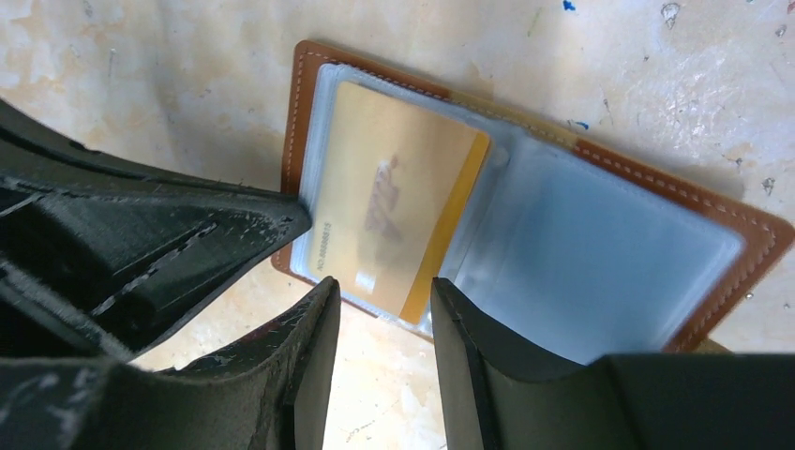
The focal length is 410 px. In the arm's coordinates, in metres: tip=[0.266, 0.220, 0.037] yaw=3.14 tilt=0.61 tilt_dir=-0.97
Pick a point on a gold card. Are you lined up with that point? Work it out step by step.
Gold card: at (404, 154)
Going straight down, the gripper lands at: (398, 270)
Error right in the picture: about 0.004 m
Error up in the picture: about 0.047 m
Picture right, in the arm's axes = (cos(yaw), sin(yaw)) = (cos(3.14), sin(3.14)) = (-1.000, 0.002)
Picture up, in the arm's axes = (-sin(yaw), cos(yaw)) = (-0.002, -1.000)
Move = error right * picture right + error up * picture up = 0.004 * (-1.000, 0.002) + 0.047 * (-0.002, -1.000) = (-0.004, -0.047) m
Target = tip + move = (0.266, 0.220) + (-0.004, -0.047) = (0.262, 0.173) m
Distance to move = sqrt((-0.004)^2 + (-0.047)^2) = 0.047 m
Lined up (within 0.02 m)? 0.047 >= 0.02, so no
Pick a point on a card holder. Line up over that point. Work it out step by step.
Card holder: at (608, 257)
Going straight down, the gripper lands at: (398, 270)
Error right in the picture: about 0.070 m
Error up in the picture: about 0.022 m
Picture right, in the arm's axes = (cos(yaw), sin(yaw)) = (cos(3.14), sin(3.14)) = (-1.000, 0.002)
Picture up, in the arm's axes = (-sin(yaw), cos(yaw)) = (-0.002, -1.000)
Move = error right * picture right + error up * picture up = 0.070 * (-1.000, 0.002) + 0.022 * (-0.002, -1.000) = (-0.070, -0.022) m
Target = tip + move = (0.266, 0.220) + (-0.070, -0.022) = (0.196, 0.198) m
Distance to move = sqrt((-0.070)^2 + (-0.022)^2) = 0.073 m
Already lined up (within 0.02 m)? 0.073 >= 0.02, so no
